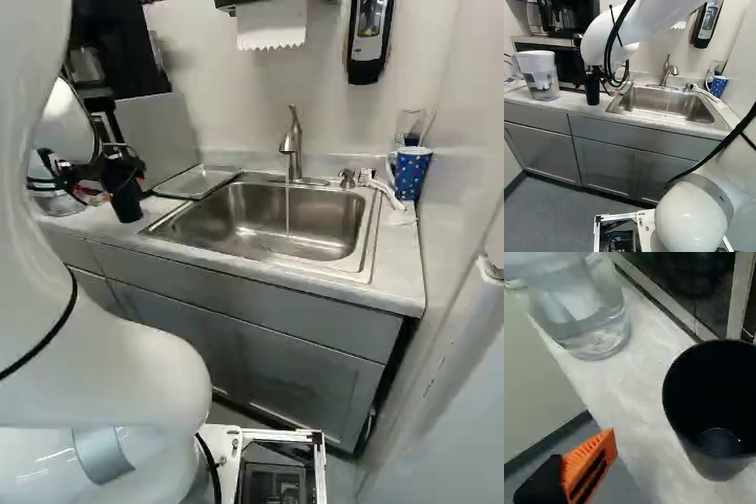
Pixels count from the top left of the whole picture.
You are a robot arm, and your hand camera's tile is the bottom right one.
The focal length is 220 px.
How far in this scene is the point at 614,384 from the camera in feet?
1.194

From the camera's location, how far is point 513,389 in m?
0.990

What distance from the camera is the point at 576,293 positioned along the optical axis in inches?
11.57

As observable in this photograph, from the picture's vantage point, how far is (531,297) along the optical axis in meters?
0.290

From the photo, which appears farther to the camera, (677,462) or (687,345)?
(687,345)

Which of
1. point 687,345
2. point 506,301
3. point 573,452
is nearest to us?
point 573,452

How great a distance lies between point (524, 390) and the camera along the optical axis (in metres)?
1.021

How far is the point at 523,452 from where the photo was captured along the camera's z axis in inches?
49.61

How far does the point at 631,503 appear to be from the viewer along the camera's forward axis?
0.975 meters

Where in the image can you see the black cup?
(717, 466)

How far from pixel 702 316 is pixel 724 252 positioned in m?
0.110

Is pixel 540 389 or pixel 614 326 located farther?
pixel 540 389

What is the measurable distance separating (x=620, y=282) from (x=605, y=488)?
869 millimetres

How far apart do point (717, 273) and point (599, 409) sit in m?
0.239

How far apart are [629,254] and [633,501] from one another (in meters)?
0.932

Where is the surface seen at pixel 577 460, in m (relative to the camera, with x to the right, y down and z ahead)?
(-0.029, 0.050, 0.151)

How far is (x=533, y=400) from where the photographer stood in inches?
42.37

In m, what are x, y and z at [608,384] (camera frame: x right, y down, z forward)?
(-0.029, 0.011, 0.366)
